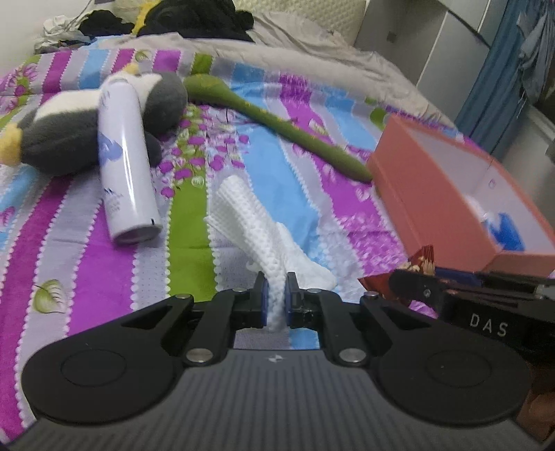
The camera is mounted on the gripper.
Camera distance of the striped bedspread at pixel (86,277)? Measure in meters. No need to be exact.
0.20 meters
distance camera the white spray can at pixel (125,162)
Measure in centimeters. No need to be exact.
24 centimeters
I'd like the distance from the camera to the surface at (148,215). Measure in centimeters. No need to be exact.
23 centimeters
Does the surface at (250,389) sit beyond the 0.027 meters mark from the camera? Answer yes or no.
yes
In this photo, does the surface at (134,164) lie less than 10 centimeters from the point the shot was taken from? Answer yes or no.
no
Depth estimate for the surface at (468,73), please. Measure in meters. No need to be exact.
1.58 meters
